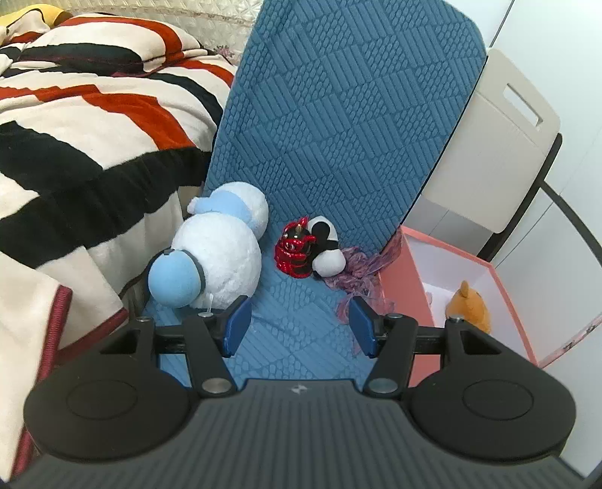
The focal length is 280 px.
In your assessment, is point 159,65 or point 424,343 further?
point 159,65

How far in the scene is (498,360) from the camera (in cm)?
6.1

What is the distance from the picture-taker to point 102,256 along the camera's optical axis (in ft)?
0.75

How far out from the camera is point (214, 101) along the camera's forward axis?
55.0cm

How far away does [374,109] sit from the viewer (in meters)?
0.42

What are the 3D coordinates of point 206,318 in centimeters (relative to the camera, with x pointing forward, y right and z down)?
(10.1, -3.9, 3.1)

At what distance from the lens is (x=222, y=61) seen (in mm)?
748

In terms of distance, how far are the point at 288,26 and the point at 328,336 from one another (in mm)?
494

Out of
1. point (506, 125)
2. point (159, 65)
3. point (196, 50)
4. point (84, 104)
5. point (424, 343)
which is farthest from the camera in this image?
point (196, 50)

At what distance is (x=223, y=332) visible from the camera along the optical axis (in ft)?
0.32

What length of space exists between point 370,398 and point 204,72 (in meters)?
0.79

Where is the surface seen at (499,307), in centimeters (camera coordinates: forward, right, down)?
(51.3, 42.3, 15.4)

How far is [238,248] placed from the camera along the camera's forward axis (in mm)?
349

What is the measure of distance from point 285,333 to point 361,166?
30.2 cm

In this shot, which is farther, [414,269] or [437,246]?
[437,246]

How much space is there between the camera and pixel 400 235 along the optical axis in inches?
20.25

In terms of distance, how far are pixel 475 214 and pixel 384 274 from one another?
268mm
